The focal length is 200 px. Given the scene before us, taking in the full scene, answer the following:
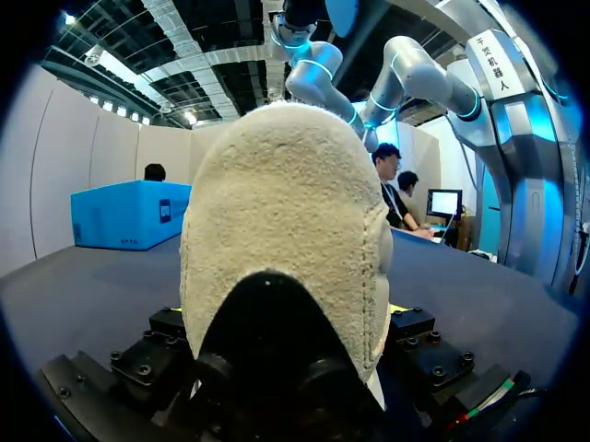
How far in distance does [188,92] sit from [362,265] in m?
6.708

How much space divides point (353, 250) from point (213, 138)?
2850mm

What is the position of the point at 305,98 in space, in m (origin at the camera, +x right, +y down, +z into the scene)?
(0.031, -0.320, 0.413)

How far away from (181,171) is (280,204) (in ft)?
9.458

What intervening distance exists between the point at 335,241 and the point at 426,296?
0.182 m

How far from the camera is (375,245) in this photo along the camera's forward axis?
0.051 meters

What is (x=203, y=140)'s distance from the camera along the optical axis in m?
2.370

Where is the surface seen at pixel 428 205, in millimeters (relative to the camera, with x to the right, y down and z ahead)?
(1855, -271, 2210)

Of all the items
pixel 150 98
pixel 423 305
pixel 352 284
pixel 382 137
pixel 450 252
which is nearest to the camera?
pixel 352 284

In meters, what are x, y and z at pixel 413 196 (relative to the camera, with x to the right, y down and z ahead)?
(1.586, -0.382, 2.206)

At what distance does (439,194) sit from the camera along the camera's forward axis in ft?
6.497

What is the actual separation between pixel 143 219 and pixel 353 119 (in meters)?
0.596

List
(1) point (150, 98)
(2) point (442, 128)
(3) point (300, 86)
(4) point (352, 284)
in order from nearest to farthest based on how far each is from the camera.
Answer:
(4) point (352, 284) → (3) point (300, 86) → (2) point (442, 128) → (1) point (150, 98)

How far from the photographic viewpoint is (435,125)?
232.8 centimetres

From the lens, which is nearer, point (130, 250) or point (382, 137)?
point (130, 250)

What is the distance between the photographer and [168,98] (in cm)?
422.7

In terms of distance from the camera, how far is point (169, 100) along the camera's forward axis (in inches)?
172.67

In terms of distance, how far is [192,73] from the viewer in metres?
3.306

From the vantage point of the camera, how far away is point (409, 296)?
166mm

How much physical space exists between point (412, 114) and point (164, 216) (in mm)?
4787

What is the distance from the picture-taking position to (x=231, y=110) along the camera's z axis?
17.336ft

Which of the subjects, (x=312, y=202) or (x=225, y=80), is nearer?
(x=312, y=202)
